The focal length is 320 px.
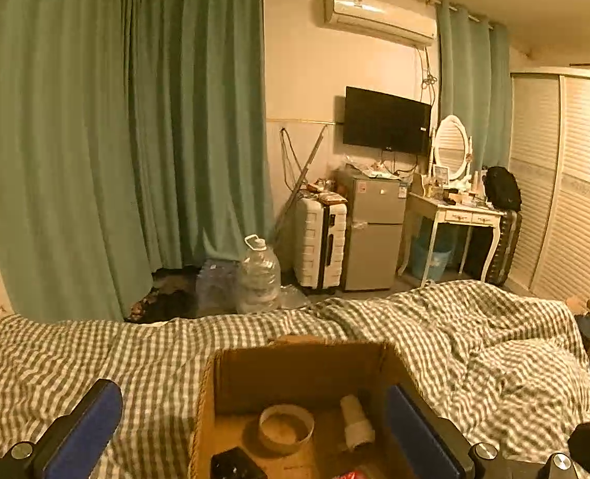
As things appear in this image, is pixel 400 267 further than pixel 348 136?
Yes

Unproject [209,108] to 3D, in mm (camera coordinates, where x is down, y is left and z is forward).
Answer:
(-908, 544, 2004)

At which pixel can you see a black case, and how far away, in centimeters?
(238, 471), 33.1 centimeters

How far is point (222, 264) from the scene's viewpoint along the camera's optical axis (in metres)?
2.053

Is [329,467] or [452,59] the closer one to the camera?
[329,467]

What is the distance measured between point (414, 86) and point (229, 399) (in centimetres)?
259.7

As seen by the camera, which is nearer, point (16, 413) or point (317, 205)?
point (16, 413)

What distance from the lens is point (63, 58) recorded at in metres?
0.915

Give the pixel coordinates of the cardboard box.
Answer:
(208, 435)

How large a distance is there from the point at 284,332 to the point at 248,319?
97 millimetres

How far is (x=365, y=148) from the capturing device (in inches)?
92.31

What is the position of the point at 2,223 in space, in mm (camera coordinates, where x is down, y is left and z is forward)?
(-93, 844, 655)

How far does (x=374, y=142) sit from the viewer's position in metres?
2.304

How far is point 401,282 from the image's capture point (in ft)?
7.867

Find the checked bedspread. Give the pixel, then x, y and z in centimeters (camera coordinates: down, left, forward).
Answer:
(67,352), at (21.5, 46.0, 50.1)

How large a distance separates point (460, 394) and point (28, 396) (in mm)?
761

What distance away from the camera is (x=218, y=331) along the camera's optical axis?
0.636m

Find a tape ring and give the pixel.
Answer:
(286, 428)

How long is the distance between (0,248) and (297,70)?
2.103m

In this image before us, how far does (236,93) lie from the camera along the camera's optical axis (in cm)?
203.0

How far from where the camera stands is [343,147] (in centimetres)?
232.0
